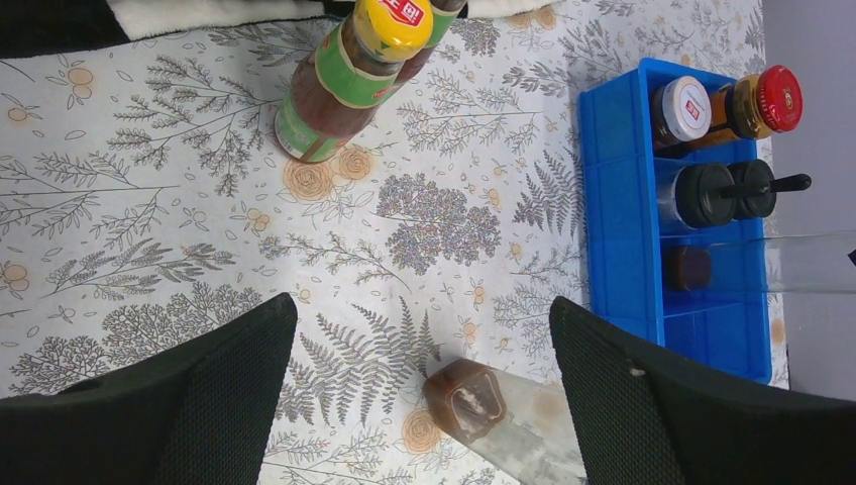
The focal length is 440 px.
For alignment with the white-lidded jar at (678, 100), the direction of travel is right.
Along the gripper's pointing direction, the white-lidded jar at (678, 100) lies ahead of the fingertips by 28.5 cm.
